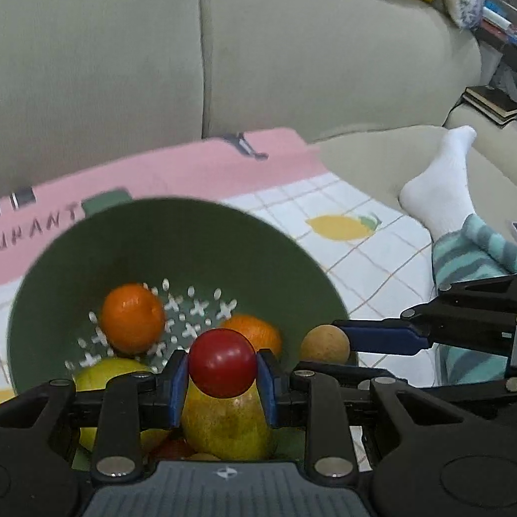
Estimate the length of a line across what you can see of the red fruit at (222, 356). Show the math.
Actual size ~ 2.8 cm
Edge pixels: (222, 328), (222, 398)
Size in pixels = 398 - 328 = 70 px
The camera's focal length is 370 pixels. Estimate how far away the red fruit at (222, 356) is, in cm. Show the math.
Distance from the camera = focal length * actual size / size in pixels = 370 * 2.8 / 70 = 14.8 cm
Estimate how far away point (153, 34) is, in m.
0.347
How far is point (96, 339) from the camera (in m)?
0.253
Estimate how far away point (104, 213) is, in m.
0.222
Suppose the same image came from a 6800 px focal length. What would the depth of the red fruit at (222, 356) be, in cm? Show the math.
Distance from the camera = focal length * actual size / size in pixels = 6800 * 2.8 / 70 = 272.0 cm
